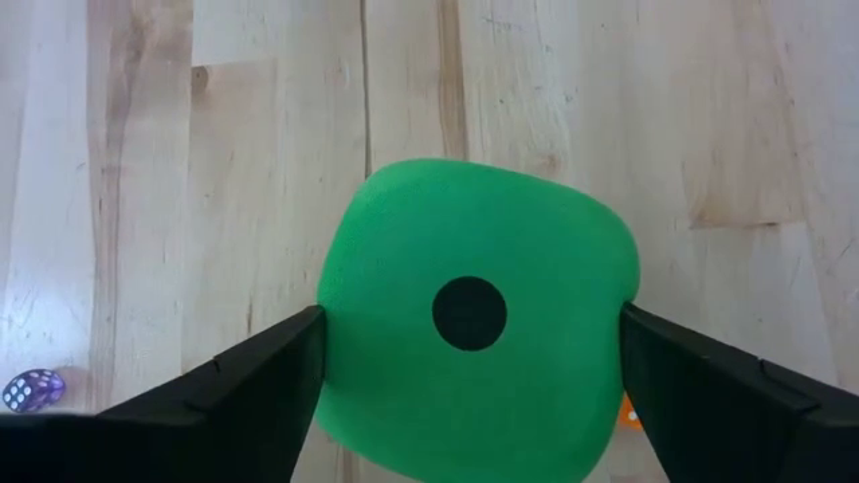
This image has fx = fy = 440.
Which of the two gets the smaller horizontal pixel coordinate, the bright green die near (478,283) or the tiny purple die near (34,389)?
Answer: The tiny purple die.
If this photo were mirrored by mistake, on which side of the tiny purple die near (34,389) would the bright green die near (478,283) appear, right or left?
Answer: Left.
